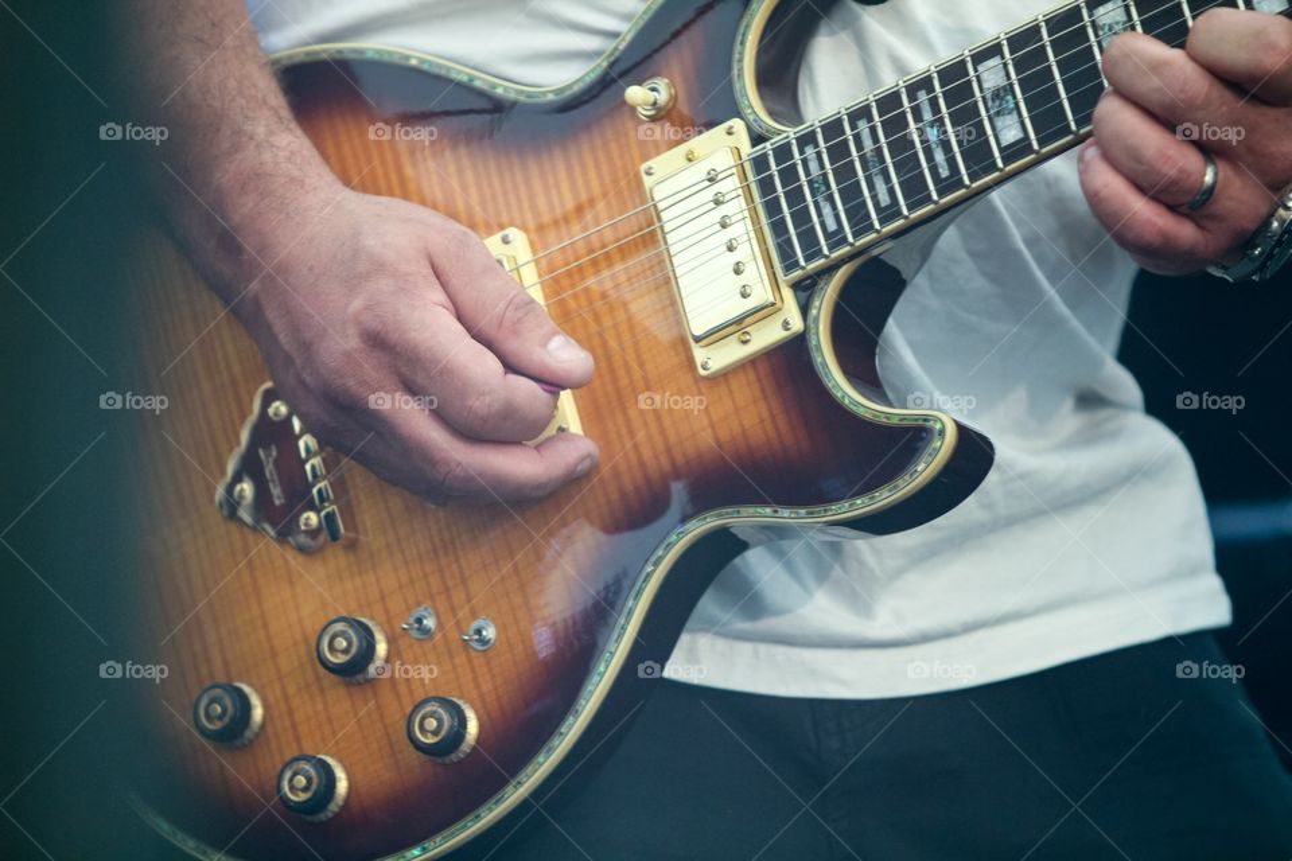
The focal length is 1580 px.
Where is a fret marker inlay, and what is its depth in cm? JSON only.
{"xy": [1001, 101], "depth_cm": 61.7}
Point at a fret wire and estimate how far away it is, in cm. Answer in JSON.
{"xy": [808, 195], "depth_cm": 65.5}
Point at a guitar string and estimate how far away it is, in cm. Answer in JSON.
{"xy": [801, 206], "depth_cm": 65.6}
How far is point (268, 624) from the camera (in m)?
0.715
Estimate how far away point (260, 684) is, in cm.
71.1
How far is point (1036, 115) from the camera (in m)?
0.613
